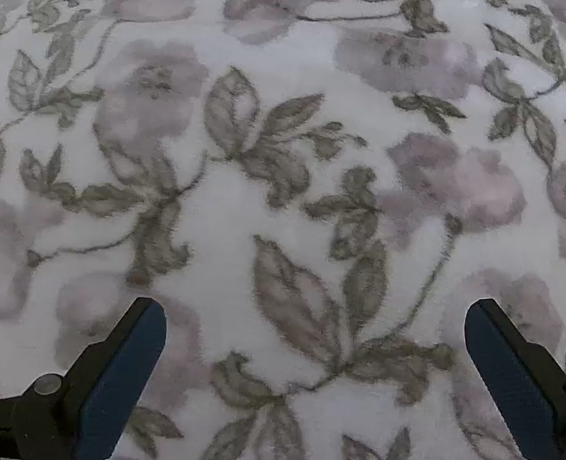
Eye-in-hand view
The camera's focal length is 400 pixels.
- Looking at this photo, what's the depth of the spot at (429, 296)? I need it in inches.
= 6.0
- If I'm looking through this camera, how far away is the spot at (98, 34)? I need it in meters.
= 0.200
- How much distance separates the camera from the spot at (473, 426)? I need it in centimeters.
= 13.7
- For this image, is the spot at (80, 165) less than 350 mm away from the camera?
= yes
